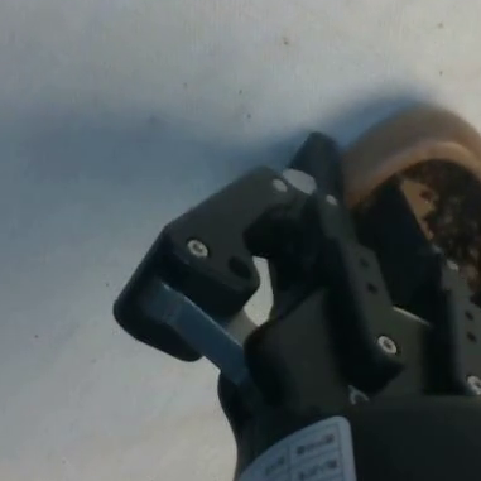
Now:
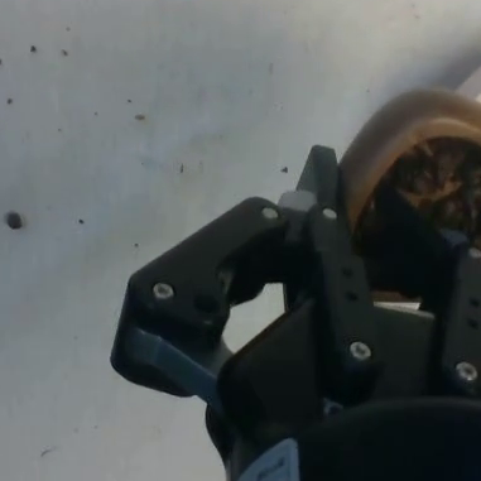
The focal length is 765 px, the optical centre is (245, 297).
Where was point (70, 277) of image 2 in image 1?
[191, 423]
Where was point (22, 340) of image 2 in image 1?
[84, 473]
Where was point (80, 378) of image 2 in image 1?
out of view
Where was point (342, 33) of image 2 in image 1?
out of view
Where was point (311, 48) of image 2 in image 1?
out of view
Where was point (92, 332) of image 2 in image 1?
out of view
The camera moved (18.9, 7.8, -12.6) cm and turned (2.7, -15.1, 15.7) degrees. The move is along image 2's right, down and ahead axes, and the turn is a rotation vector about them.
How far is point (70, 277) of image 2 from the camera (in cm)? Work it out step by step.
Match in image 1: (191, 423)
Lens distortion: small
Without the rotation = (191, 423) rotated by (-2.7, 15.1, -15.7) degrees = (435, 445)
Parallax in x = 435 - 70 = 365 px
Pixels from centre = 435 - 245 = 190 px
Depth = (focal length * move right - pixels from centre * move ahead) / parallax = (765 * 18.9 - 190 * (-12.6)) / 365 = (14458.5 - (-2394)) / 365 = 16852.5 / 365 = 46.2 cm
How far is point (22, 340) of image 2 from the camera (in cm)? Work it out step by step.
Match in image 1: (84, 473)
Lens distortion: small
Without the rotation = (84, 473) rotated by (-2.7, 15.1, -15.7) degrees = (343, 519)
Parallax in x = 343 - 22 = 321 px
Pixels from centre = 343 - 245 = 98 px
Depth = (focal length * move right - pixels from centre * move ahead) / parallax = (765 * 18.9 - 98 * (-12.6)) / 321 = (14458.5 - (-1234.8)) / 321 = 15693.3 / 321 = 48.9 cm
